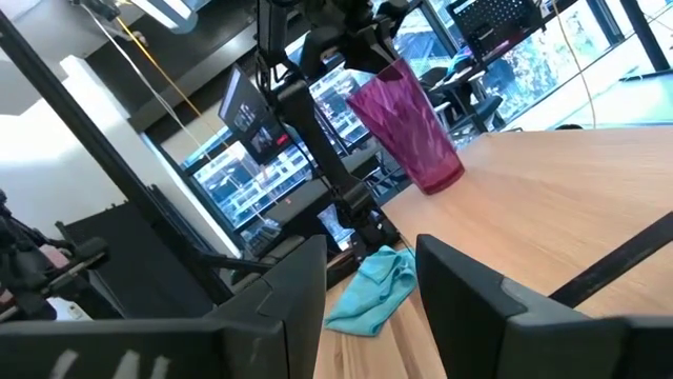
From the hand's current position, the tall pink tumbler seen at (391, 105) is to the right.
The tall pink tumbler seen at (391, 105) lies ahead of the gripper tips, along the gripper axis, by 13.1 inches.
